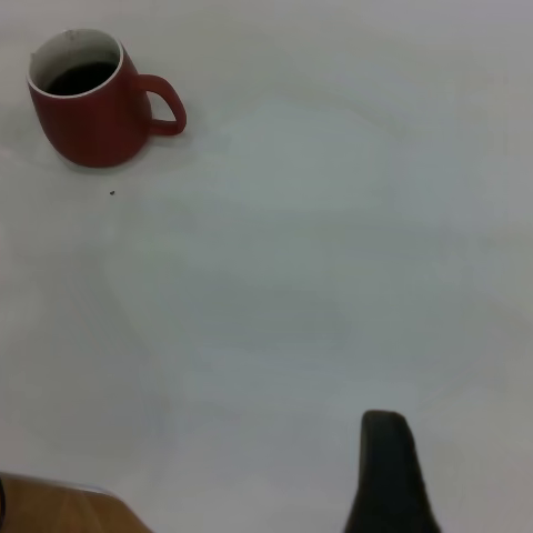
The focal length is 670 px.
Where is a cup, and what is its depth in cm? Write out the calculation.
Position in the image: (91, 110)
Edge pixels: (41, 125), (138, 73)
Apparent size = √((138 - 41)² + (125 - 73)²) = 110 px
Actual size ≈ 9.2 cm
Distance from the camera = focal length · actual size / apparent size = 670 · 9.2 / 110 = 56.0 cm
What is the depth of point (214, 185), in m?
0.594
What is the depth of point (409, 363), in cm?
50.4
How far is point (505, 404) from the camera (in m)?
0.486
